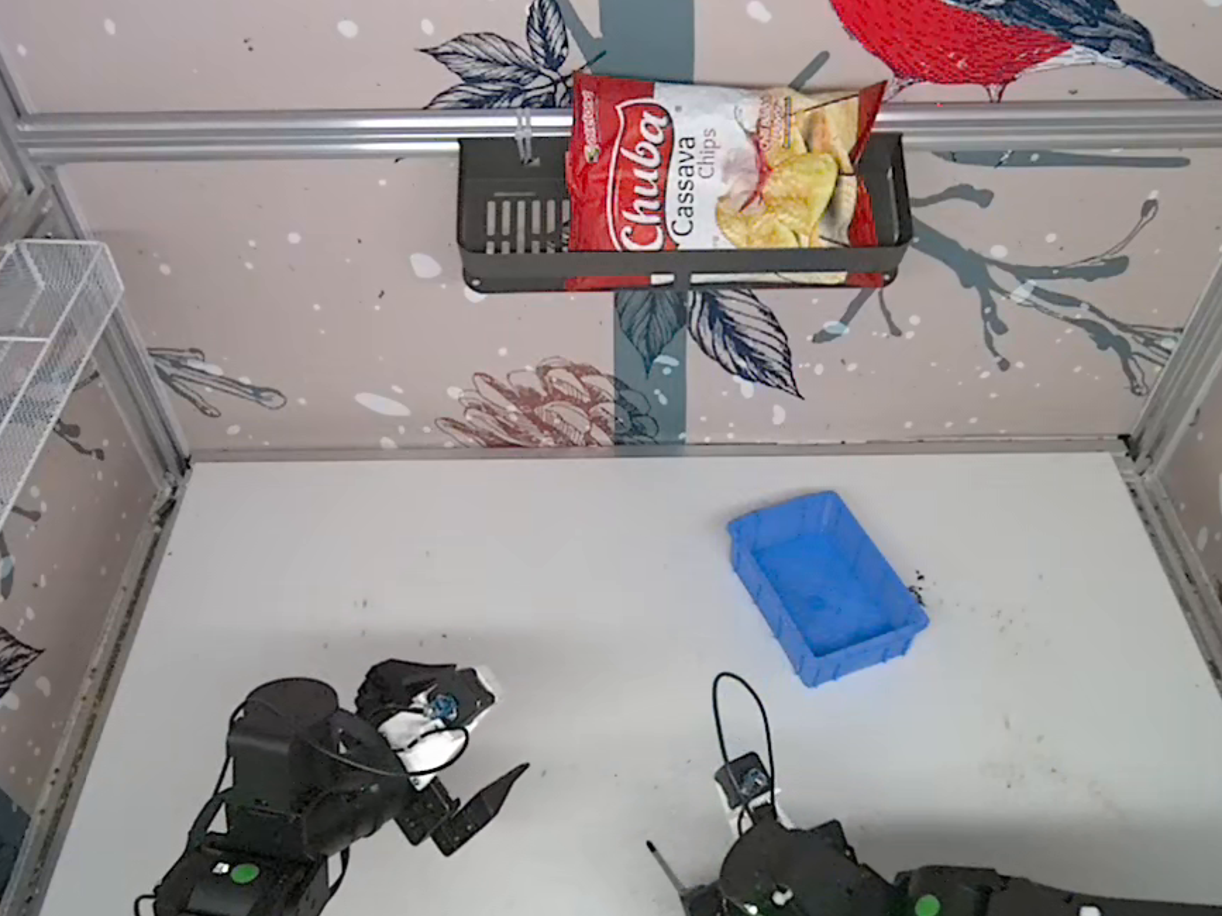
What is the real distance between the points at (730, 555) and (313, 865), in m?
0.609
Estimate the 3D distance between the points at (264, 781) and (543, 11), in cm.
68.6
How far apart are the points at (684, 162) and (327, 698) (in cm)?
54.5
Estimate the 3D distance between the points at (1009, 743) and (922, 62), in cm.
64.3
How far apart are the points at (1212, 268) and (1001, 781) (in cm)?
58.9
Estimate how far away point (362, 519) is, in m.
1.211
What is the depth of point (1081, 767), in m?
0.975
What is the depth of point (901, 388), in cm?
122.7
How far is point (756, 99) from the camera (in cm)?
86.4
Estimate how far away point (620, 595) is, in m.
1.085
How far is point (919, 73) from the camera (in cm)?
94.1
